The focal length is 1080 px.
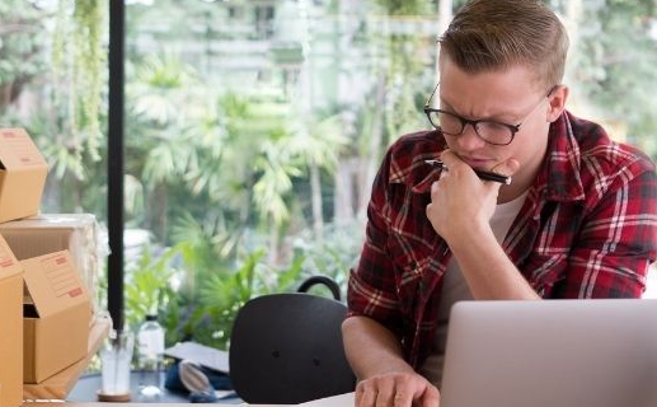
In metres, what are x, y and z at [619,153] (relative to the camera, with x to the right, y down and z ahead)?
(0.54, -0.09, 2.05)

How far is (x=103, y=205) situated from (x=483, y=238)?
1.97 meters

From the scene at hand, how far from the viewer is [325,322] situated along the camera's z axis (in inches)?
102

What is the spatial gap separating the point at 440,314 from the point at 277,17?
1.78m

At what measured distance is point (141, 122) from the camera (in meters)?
3.60

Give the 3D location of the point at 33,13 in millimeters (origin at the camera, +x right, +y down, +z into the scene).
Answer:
(-987, -636, 3547)

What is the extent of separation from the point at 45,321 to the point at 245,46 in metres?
1.88

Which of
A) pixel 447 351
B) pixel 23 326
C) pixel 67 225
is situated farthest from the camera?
pixel 67 225

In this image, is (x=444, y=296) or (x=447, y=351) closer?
(x=447, y=351)

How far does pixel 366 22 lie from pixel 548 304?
246 centimetres

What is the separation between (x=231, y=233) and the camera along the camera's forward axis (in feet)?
12.0

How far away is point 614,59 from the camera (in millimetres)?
3714

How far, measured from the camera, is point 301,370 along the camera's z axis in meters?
2.56

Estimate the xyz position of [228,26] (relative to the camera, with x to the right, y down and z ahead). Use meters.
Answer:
(-0.34, -0.60, 3.63)

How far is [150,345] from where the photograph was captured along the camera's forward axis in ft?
11.5

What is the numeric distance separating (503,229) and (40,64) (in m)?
2.02

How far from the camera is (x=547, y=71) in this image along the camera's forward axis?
6.29ft

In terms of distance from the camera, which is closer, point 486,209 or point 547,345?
point 547,345

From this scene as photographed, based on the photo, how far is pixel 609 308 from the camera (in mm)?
1312

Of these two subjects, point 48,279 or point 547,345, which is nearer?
point 547,345

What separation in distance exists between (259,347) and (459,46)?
1.05 meters

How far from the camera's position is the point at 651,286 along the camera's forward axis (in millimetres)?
3720

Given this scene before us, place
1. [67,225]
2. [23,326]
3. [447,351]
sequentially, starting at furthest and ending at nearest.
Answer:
[67,225] → [23,326] → [447,351]
